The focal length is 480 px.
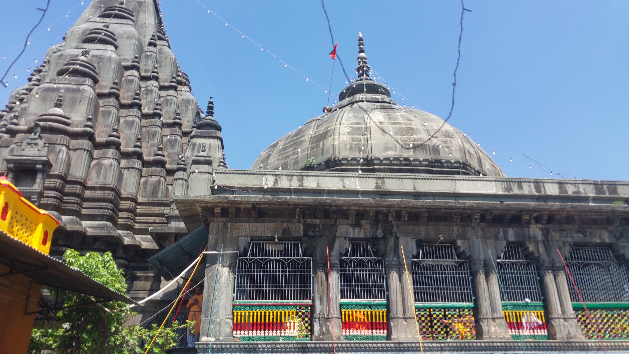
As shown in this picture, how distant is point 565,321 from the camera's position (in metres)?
12.5

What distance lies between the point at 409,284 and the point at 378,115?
9.56 m

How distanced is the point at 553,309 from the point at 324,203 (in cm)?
670

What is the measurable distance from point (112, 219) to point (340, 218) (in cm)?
1027

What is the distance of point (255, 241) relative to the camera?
42.0 feet

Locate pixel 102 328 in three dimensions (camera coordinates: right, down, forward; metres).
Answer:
(-4.70, 3.36, 10.56)

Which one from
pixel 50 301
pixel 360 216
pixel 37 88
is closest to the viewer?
pixel 360 216

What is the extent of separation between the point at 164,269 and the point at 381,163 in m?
8.62

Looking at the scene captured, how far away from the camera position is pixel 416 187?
13734 mm

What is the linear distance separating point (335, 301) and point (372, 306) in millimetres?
999

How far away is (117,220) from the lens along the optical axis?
1917cm

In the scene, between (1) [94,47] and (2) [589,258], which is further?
(1) [94,47]

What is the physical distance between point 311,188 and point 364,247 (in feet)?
7.20

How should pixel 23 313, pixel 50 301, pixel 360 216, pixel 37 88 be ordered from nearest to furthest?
pixel 23 313, pixel 360 216, pixel 50 301, pixel 37 88

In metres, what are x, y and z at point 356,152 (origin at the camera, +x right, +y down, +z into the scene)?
(1.63, -0.93, 18.42)

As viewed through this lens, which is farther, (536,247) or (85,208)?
(85,208)

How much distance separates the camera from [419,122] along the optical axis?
65.8ft

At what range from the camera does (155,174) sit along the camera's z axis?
20.9 meters

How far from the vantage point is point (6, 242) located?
257 inches

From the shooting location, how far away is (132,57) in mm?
24312

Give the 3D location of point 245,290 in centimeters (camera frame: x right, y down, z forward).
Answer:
(-178, 293, 1232)

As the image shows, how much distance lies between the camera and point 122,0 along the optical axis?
90.2 feet

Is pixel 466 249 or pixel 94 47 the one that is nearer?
pixel 466 249
